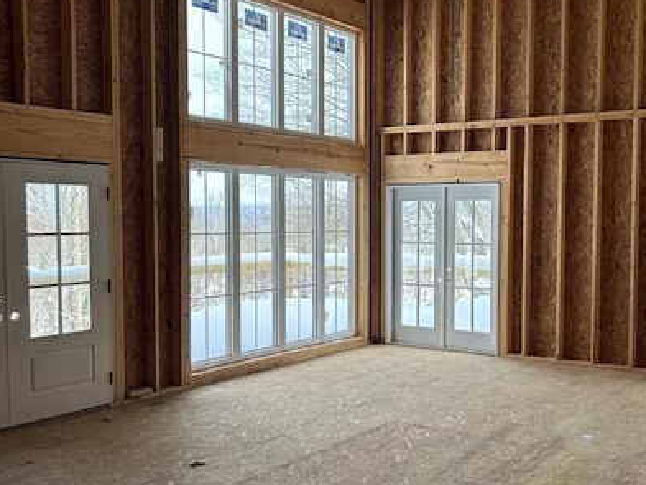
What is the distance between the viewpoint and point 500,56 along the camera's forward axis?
28.1 ft

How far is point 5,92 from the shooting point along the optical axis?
234 inches

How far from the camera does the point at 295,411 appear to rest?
619cm

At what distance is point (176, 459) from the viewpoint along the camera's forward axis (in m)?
5.03

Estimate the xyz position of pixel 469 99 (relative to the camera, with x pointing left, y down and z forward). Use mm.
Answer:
(-1772, -1728, 8792)

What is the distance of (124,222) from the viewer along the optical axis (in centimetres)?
674

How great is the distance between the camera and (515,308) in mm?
8536

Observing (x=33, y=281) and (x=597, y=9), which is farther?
(x=597, y=9)

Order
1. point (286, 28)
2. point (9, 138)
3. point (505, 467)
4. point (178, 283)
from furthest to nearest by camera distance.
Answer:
1. point (286, 28)
2. point (178, 283)
3. point (9, 138)
4. point (505, 467)

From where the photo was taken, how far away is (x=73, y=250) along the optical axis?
623 centimetres

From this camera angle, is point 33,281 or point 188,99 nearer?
point 33,281

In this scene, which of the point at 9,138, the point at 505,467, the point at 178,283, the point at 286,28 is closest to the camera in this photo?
the point at 505,467

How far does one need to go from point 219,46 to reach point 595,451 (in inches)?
204

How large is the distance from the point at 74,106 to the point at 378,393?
3616 millimetres

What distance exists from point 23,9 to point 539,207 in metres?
5.55

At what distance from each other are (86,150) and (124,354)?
5.92 ft

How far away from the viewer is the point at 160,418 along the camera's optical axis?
20.0ft

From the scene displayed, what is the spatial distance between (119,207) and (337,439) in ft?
9.23

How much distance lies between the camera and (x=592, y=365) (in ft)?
25.8

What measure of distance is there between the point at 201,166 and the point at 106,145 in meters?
1.08

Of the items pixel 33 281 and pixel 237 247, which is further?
pixel 237 247

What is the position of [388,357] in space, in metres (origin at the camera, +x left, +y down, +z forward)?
(-0.77, 1.35, 8.55)

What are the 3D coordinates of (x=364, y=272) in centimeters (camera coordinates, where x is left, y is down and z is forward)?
(-53, 38, 938)
